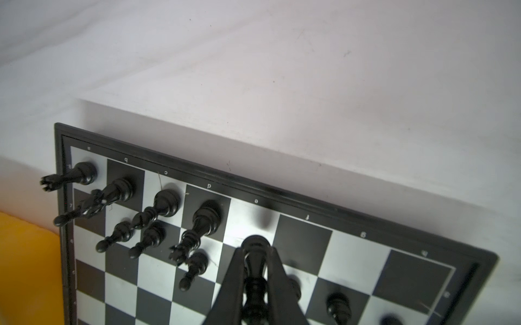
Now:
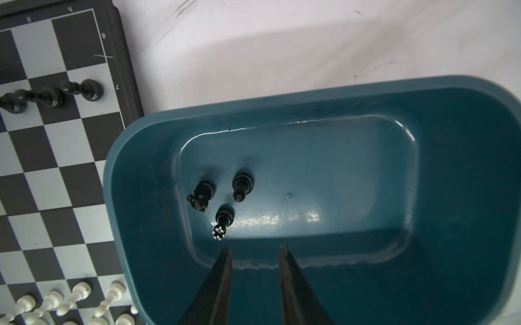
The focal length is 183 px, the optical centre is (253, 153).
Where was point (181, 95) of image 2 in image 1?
out of view
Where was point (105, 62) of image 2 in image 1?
[426, 313]
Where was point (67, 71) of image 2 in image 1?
[371, 296]
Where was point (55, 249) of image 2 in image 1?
out of view
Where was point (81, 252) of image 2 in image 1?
out of view
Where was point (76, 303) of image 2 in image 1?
out of view
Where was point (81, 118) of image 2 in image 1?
out of view
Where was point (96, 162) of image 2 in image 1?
out of view
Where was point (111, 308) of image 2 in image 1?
out of view
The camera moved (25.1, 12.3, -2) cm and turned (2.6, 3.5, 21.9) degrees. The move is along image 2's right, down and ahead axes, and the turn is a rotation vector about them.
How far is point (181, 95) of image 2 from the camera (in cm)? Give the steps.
In image 1: out of view, so can't triangulate
Estimated depth ≈ 16.4 cm
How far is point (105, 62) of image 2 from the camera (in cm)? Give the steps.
In image 1: (426, 313)
Lens distortion: small, but non-square pixels can throw off triangulation
Estimated depth ≈ 14.3 cm
